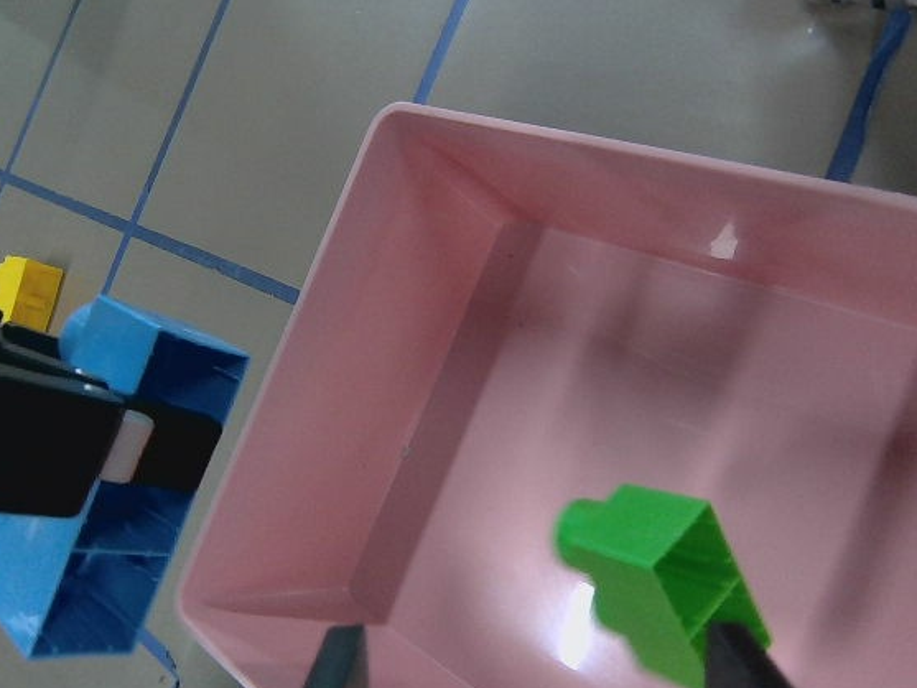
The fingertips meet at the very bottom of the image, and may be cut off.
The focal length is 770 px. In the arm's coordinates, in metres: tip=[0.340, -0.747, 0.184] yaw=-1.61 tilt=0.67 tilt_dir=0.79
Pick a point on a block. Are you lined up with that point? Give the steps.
Block: at (651, 547)
Going straight down, the gripper lands at: (662, 648)
Gap right in the image ≈ 0.005 m
Gap up in the image ≈ 0.027 m
Image right, in the arm's axes = (cos(yaw), sin(yaw)) = (cos(-1.61), sin(-1.61)) = (-0.039, -0.999)
Image up, in the arm's axes = (-sin(yaw), cos(yaw)) = (0.999, -0.039)
Move = gap right × image right + gap up × image up = 0.005 × (-0.039, -0.999) + 0.027 × (0.999, -0.039) = (0.027, -0.006) m
New position = tip + move = (0.340, -0.747) + (0.027, -0.006) = (0.367, -0.753) m
Distance to move = √(0.027² + (-0.006)²) = 0.028 m
Lined up (within 0.02 m)? 0.028 ≥ 0.02, so no
